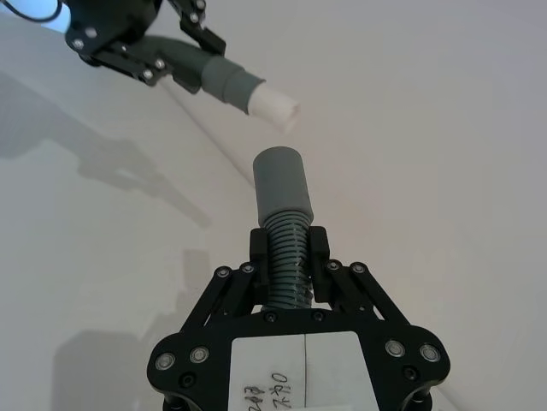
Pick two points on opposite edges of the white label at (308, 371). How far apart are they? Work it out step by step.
True span ~ 4.0 cm
Endpoints: (231, 371), (367, 371)
Span in the image = 367 - 231 = 136 px
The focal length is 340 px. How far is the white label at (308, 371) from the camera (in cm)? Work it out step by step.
Distance from the camera = focal length * true span / span in the image = 340 * 4.0 / 136 = 10.0 cm
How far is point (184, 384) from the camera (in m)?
0.097
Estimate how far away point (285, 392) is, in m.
0.100
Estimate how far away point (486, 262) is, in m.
0.371
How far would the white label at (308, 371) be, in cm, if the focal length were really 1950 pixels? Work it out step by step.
Distance from the camera = focal length * true span / span in the image = 1950 * 4.0 / 136 = 57.4 cm
